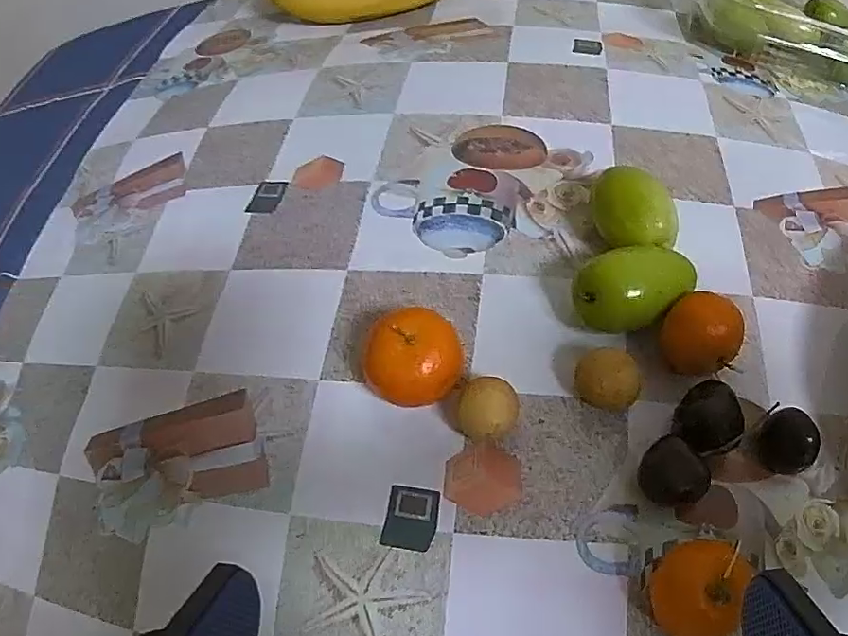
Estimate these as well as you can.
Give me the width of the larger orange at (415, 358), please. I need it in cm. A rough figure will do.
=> 4
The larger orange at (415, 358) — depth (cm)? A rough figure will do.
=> 22
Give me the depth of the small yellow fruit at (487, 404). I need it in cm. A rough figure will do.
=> 22
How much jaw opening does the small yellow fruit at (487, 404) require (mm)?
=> 24
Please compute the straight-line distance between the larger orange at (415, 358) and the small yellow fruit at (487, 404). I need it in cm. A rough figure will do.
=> 3
